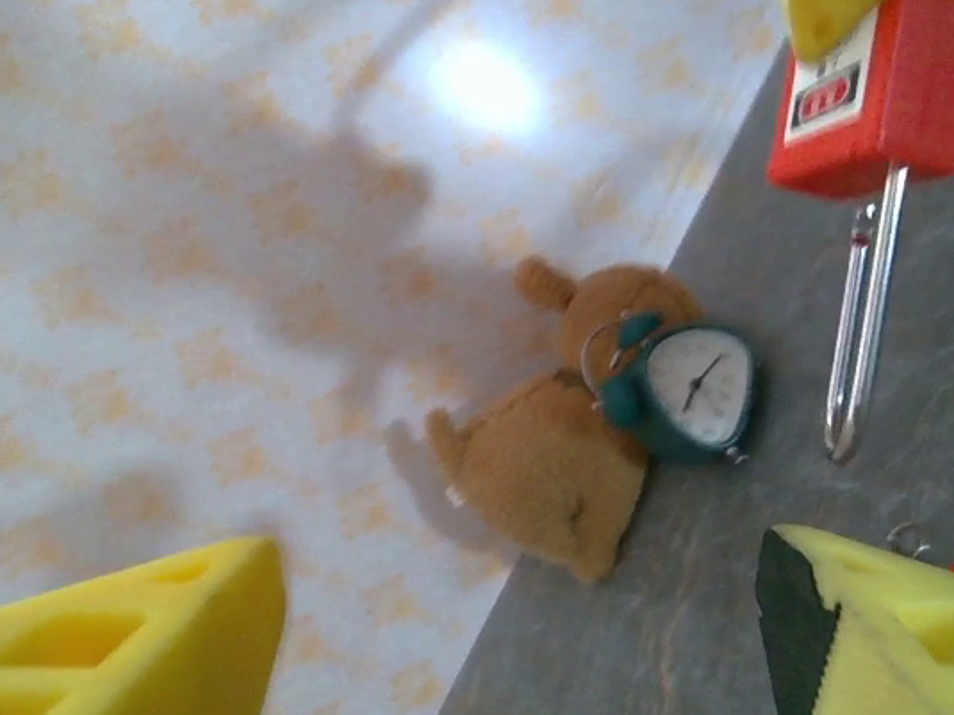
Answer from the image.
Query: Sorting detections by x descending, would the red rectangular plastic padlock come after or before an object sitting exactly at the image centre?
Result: Before.
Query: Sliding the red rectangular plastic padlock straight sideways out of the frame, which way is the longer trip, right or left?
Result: Left.
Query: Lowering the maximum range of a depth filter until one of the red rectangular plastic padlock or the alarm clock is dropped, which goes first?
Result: The alarm clock.
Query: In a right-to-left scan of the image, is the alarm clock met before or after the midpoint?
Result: Before.
